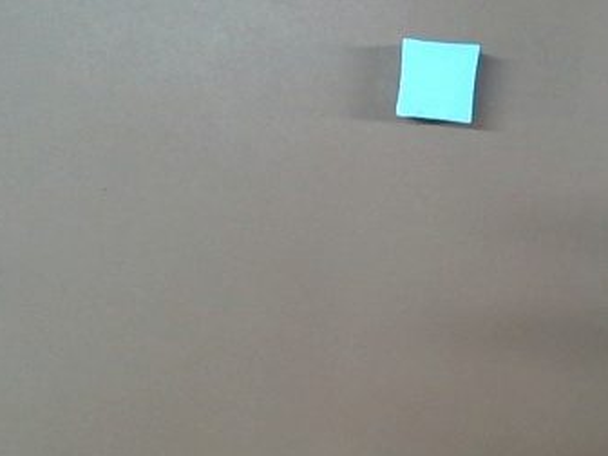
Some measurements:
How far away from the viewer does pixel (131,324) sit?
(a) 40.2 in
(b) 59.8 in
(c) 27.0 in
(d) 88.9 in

(c) 27.0 in

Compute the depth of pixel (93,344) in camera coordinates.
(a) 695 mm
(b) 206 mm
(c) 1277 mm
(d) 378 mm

(a) 695 mm

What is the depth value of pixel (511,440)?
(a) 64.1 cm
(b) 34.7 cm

(a) 64.1 cm

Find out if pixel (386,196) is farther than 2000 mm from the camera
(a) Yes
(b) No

(b) No

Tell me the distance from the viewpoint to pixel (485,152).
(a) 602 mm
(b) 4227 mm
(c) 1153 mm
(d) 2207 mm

(a) 602 mm

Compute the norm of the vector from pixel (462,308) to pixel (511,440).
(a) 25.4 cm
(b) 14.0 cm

(b) 14.0 cm

